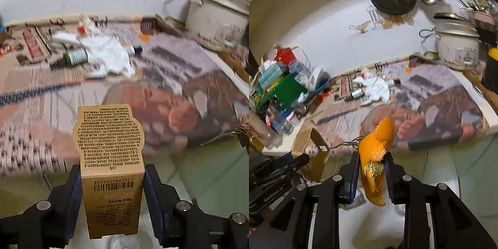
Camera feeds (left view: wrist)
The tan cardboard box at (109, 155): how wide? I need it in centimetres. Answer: It's about 3.7 centimetres across.
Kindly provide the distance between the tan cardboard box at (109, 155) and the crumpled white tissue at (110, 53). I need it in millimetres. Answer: 394 millimetres
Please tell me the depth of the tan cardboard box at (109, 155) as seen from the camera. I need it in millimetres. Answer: Maybe 114 millimetres.
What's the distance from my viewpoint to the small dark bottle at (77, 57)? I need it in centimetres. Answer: Roughly 42.2 centimetres from the viewpoint.
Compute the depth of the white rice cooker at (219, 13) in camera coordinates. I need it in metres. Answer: Around 0.496 metres.
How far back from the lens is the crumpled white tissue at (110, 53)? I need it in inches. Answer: That's 18.0 inches.
